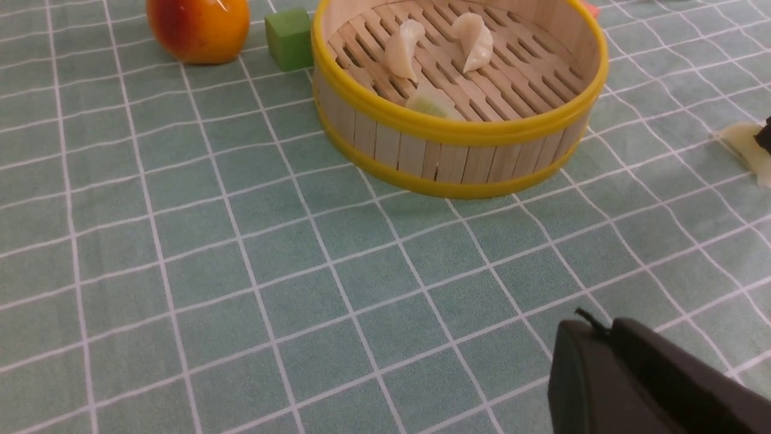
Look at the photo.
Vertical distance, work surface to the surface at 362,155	0.6 inches
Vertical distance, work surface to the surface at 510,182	0.7 inches
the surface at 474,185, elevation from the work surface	0.7 inches
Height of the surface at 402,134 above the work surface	2.1 inches
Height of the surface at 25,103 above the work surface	0.0 inches
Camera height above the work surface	11.3 inches
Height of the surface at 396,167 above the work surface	0.8 inches
